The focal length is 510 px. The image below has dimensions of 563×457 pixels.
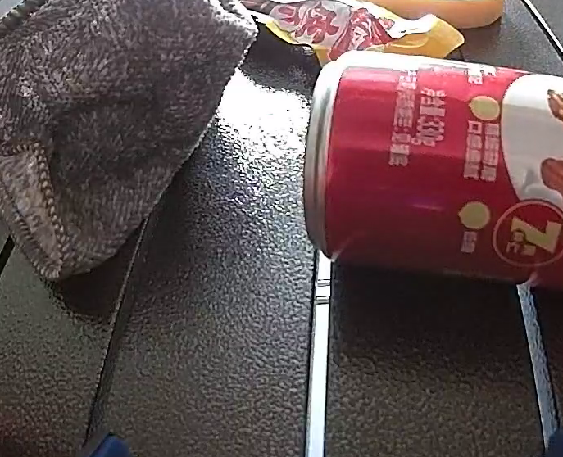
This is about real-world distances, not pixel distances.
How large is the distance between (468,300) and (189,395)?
0.082 metres

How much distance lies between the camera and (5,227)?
0.183 m

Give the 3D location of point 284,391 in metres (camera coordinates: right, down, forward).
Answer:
(0.000, 0.041, 0.124)

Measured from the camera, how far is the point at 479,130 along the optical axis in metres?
0.107

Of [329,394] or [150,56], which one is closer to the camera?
[329,394]

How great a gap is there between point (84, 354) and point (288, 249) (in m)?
0.070

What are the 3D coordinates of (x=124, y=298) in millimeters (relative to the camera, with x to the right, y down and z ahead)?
(-49, 21, 151)

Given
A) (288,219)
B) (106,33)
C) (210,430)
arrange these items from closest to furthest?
(210,430), (106,33), (288,219)

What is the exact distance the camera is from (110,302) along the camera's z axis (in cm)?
15.0

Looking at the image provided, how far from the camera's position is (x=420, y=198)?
0.111 meters

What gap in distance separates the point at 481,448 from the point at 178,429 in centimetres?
7.6

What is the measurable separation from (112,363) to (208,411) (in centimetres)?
3.4

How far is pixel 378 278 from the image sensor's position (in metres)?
0.145

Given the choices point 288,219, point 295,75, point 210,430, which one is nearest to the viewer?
point 210,430

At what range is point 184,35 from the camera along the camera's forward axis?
0.148 meters

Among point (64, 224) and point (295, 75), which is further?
point (295, 75)

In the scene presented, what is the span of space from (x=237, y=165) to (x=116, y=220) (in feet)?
0.167

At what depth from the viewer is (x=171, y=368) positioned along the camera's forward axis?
0.434ft

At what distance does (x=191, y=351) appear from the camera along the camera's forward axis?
0.135 meters

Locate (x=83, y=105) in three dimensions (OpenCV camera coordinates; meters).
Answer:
(-0.061, -0.039, 0.145)

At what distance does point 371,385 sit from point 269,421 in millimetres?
28

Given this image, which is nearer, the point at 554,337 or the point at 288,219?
the point at 554,337

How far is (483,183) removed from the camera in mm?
106
